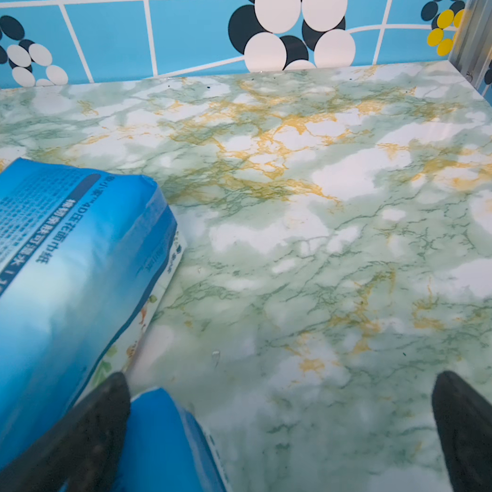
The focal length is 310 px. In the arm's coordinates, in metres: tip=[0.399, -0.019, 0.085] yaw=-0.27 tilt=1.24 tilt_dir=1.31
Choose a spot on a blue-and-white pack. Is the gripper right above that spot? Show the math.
Blue-and-white pack: at (7, 316)
Going straight down, the gripper lands at: (275, 444)
Error right in the image ≈ -0.099 m
Error up in the image ≈ 0.023 m
Image right, in the arm's axes = (cos(yaw), sin(yaw)) = (cos(-0.27), sin(-0.27)) = (0.964, -0.267)
Image up, in the arm's axes = (-sin(yaw), cos(yaw)) = (0.267, 0.964)
Move = error right · image right + error up · image up = -0.099 · (0.964, -0.267) + 0.023 · (0.267, 0.964) = (-0.089, 0.049) m
Target = tip + move = (0.399, -0.019) + (-0.089, 0.049) = (0.310, 0.030) m
Length of the move = √((-0.089)² + 0.049²) = 0.102 m
Lined up (within 0.02 m)? 0.102 ≥ 0.02, so no
